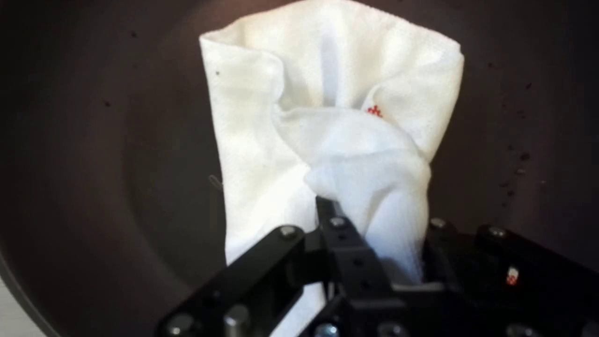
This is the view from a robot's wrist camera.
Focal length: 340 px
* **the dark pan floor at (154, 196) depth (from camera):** 21.8cm
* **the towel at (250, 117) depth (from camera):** 15.9cm
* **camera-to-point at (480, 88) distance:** 17.6cm
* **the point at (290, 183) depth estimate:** 15.9cm
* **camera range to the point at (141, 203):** 22.1cm
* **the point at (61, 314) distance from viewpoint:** 20.5cm
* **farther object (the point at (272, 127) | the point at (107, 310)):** The point at (107, 310)
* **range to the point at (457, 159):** 19.2cm
